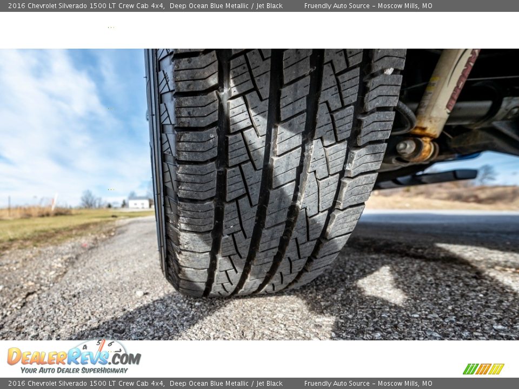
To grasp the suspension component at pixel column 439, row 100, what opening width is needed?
4.9 centimeters.

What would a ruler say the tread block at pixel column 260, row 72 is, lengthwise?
5.5 centimeters.

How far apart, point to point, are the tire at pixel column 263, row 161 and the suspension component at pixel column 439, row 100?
31.6 centimeters.

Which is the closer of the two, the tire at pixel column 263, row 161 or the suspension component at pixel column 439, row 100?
The tire.

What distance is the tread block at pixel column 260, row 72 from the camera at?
32.9 centimeters.

